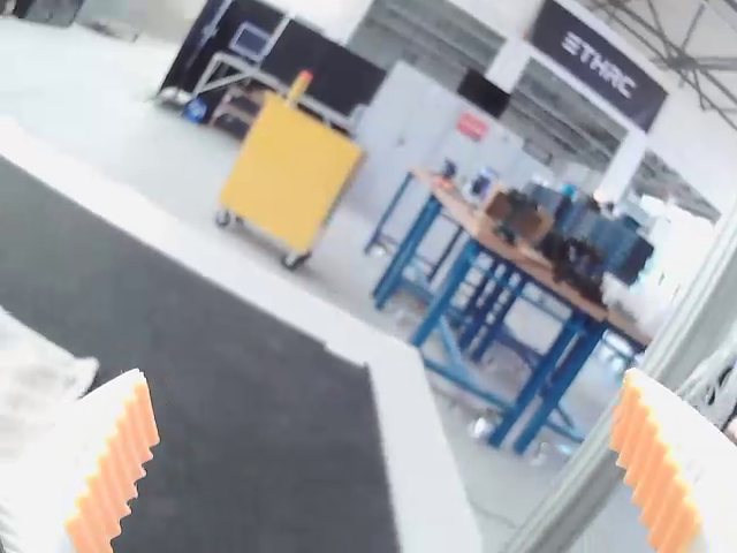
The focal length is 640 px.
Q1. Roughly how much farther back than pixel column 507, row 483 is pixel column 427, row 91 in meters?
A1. Pixel column 427, row 91 sits 3.84 m further back.

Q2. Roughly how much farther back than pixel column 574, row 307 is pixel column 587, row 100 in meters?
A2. Pixel column 587, row 100 sits 3.66 m further back.

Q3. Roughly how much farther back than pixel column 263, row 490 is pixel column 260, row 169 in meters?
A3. Pixel column 260, row 169 sits 3.48 m further back.

